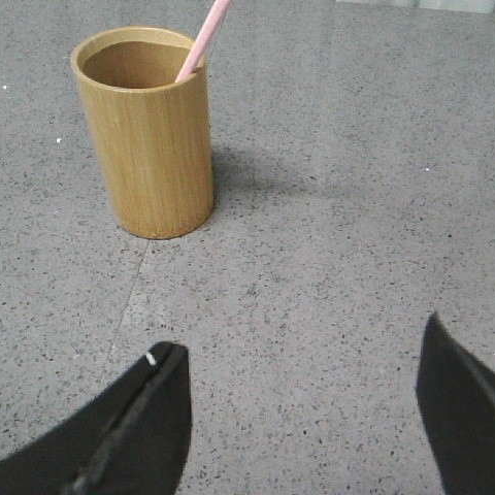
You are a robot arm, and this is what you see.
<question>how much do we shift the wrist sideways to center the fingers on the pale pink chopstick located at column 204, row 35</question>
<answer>55 millimeters to the left.</answer>
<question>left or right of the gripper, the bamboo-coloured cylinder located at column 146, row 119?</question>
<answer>Left.</answer>
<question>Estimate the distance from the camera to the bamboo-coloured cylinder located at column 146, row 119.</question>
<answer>311 millimeters.</answer>
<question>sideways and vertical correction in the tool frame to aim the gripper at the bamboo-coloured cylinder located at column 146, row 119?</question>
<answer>93 millimeters to the left, 28 millimeters up.</answer>
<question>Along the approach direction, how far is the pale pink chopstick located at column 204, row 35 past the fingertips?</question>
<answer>218 millimeters.</answer>
